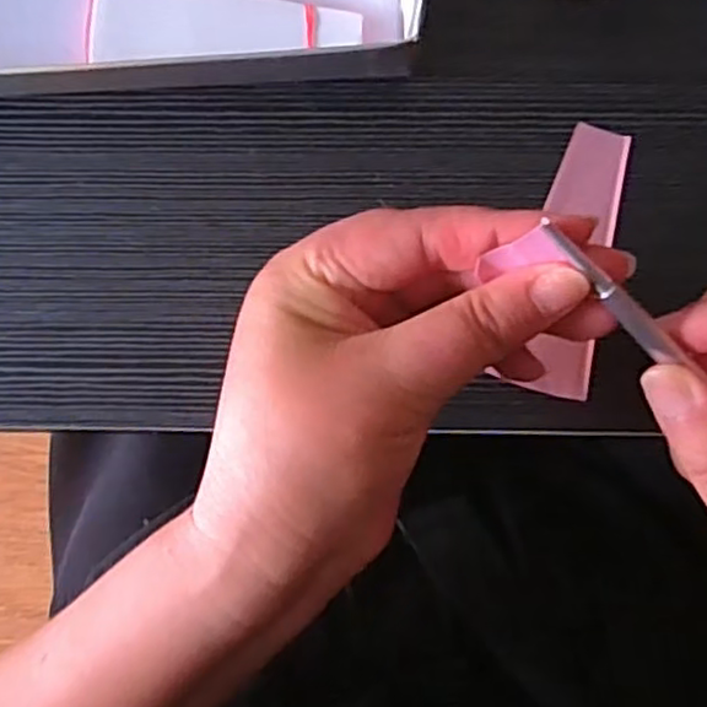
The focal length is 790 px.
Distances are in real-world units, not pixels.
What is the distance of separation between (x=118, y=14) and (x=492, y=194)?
169mm

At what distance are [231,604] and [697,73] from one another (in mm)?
272

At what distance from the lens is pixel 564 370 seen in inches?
12.69

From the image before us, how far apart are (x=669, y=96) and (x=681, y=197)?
4.2 centimetres

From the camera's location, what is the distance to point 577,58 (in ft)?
1.049

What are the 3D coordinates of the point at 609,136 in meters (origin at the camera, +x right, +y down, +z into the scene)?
(0.105, -0.090, 0.317)

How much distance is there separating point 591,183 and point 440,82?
0.074 m

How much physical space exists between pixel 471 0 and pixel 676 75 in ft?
0.297

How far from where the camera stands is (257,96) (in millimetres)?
312

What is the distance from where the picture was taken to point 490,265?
0.226m

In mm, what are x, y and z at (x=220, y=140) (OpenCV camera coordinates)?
(-55, -89, 317)

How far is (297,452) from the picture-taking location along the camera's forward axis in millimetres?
211

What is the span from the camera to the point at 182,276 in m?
0.321

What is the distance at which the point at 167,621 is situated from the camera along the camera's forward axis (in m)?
0.225

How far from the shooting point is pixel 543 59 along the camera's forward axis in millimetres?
319

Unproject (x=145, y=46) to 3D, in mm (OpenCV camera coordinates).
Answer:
(-83, -124, 302)

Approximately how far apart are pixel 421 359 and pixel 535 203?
0.443 ft

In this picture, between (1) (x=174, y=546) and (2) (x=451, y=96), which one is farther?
(2) (x=451, y=96)

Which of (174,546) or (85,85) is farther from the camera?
(85,85)

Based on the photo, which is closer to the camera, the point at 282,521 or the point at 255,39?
the point at 282,521

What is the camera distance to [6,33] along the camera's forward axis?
306 mm
